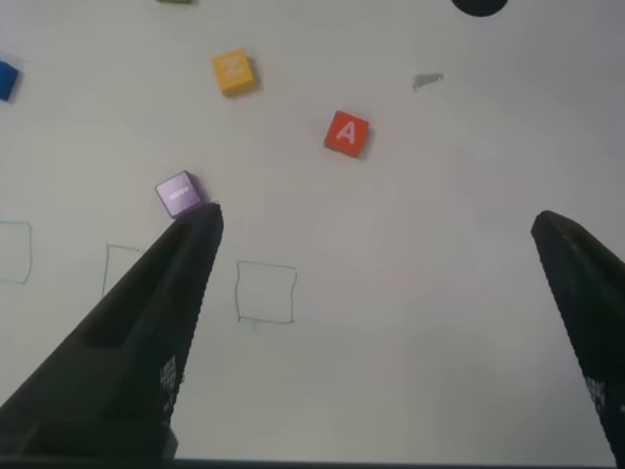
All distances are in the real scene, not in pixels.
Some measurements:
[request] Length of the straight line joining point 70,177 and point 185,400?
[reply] Straight line: 8.4 inches.
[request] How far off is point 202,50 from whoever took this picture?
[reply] Its depth is about 15.0 inches.
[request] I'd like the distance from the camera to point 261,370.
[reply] Around 13.9 inches.
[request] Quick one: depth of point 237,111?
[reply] Roughly 14.8 inches from the viewpoint.
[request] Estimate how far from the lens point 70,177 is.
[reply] Approximately 14.8 inches.
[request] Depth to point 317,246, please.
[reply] Maybe 14.2 inches.
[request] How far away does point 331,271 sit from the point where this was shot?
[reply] Estimated at 14.2 inches.
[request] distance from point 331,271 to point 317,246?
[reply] That's roughly 1.0 inches.
